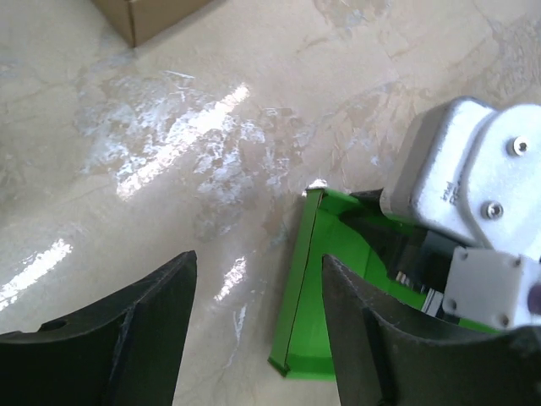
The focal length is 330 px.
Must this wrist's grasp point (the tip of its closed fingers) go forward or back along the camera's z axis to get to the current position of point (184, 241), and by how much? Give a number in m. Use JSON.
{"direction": "forward", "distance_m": 0.083}

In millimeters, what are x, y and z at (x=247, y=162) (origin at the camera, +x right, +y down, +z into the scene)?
(-22, -32, 251)

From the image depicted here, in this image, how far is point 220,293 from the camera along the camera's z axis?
0.238 meters

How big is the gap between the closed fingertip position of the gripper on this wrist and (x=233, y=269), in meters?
0.100

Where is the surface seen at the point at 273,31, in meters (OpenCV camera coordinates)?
(-0.002, -0.140, 0.264)

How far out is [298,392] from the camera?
0.839 feet

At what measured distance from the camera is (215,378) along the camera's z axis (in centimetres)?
23.4

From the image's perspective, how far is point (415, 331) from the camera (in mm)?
68

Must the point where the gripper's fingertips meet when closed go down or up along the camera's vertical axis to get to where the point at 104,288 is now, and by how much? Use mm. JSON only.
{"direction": "down", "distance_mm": 29}

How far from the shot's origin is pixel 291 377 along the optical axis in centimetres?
22.9

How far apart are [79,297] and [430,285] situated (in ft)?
0.670

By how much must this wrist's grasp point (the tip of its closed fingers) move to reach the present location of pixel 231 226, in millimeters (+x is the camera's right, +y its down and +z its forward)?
(-25, -9, 96)

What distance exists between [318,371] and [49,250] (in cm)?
19.9

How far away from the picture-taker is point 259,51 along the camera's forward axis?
25.8cm

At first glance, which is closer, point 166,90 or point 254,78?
point 166,90

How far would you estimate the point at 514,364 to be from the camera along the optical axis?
1.40 inches

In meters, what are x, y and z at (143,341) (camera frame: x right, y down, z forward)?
(-0.035, 0.036, 0.087)

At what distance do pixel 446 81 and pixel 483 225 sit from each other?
0.261 metres

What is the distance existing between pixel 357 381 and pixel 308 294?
0.173 metres

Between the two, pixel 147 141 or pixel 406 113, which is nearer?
pixel 147 141

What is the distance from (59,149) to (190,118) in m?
0.086

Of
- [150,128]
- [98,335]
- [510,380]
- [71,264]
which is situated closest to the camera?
[510,380]

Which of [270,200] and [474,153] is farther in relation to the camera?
[270,200]

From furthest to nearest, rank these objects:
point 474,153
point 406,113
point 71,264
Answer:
point 406,113 → point 71,264 → point 474,153

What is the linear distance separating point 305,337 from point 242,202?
0.115 meters

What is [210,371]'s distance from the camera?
233 mm

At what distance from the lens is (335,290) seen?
0.114 m
